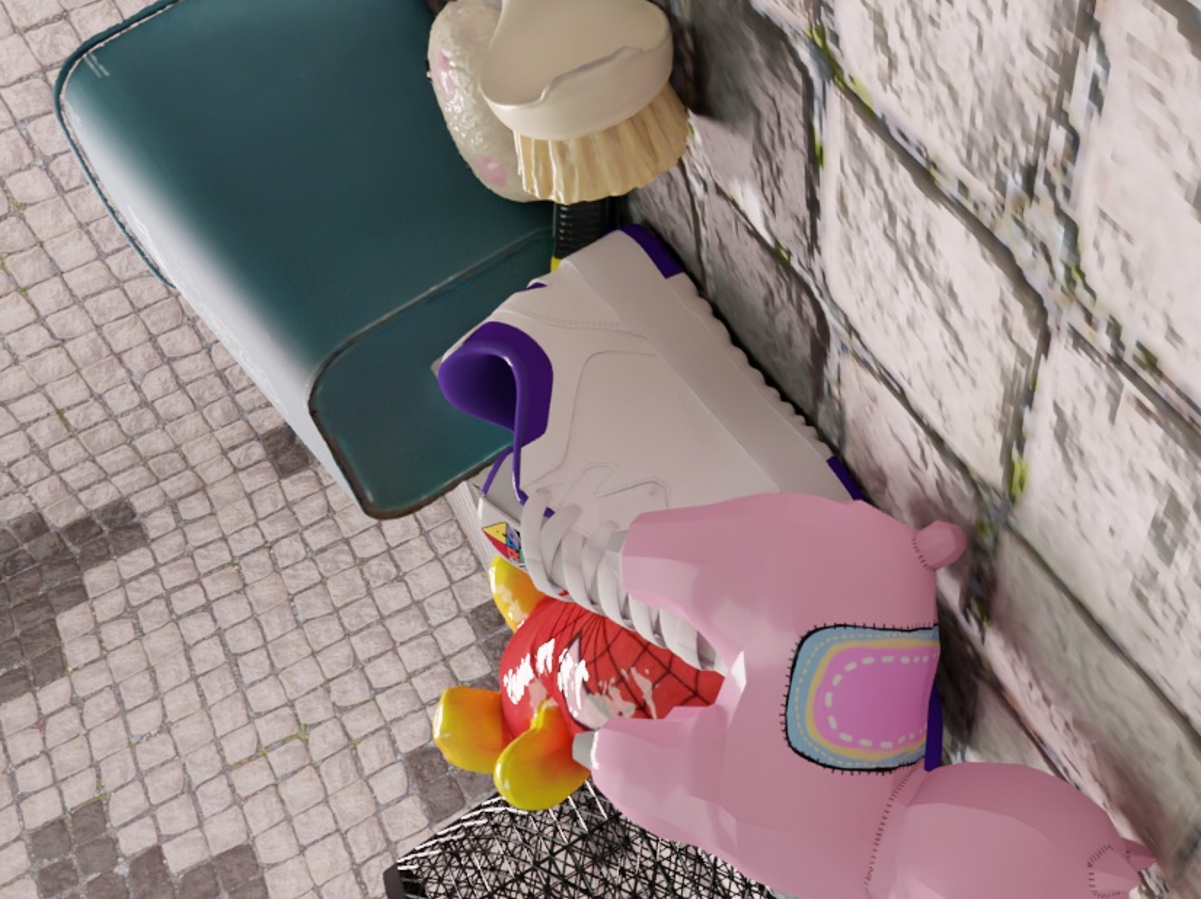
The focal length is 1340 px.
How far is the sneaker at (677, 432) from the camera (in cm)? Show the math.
Edges: (457, 342), (720, 667)
Physical span parallel to the image plane ~ 14.9 cm
Span in pixels = sqrt((720 - 457)**2 + (667 - 342)**2) = 418 px
Depth = focal length * physical span / span in pixels = 1340 * 14.9 / 418 = 47.8 cm
